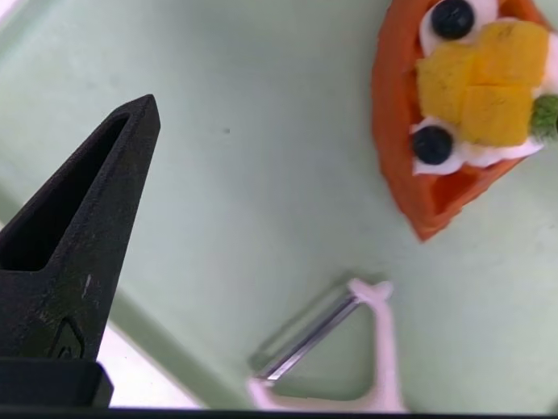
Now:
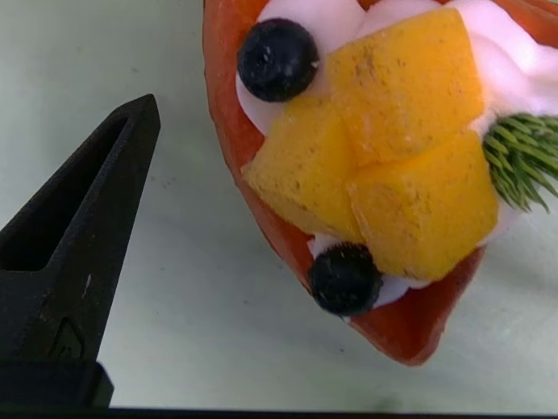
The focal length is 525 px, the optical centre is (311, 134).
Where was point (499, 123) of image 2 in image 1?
[544, 96]
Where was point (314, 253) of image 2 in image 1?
[413, 131]
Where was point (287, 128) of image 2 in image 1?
[445, 51]
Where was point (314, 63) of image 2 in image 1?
[472, 26]
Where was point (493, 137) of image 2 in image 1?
[540, 101]
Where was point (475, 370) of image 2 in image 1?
[442, 278]
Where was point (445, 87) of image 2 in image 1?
[533, 60]
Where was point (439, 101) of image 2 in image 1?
[528, 65]
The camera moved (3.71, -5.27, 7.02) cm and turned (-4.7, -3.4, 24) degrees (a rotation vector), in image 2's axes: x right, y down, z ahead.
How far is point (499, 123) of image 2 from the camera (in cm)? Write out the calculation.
In image 1: (544, 96)
Lens distortion: small
With the camera's turn undone = (544, 96) rotated by (4.7, 3.4, -24) degrees = (539, -51)
Disparity in y = -51 - 123 = -174 px
Pixels from centre = -51 - 134 = -185 px
Depth = (focal length * move down - pixels from centre * move ahead) / disparity = (525 * (-5.27) - (-185) * 7.02) / (-174) = (-2766.75 - (-1298.7)) / (-174) = -1468.05 / (-174) = 8.4 cm
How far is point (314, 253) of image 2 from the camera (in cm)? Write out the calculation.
In image 1: (413, 131)
Lens distortion: small
With the camera's turn undone = (413, 131) rotated by (4.7, 3.4, -24) degrees = (426, 40)
Disparity in y = 40 - 253 = -213 px
Pixels from centre = 40 - 134 = -94 px
Depth = (focal length * move down - pixels from centre * move ahead) / disparity = (525 * (-5.27) - (-94) * 7.02) / (-213) = (-2766.75 - (-659.88)) / (-213) = -2106.87 / (-213) = 9.9 cm
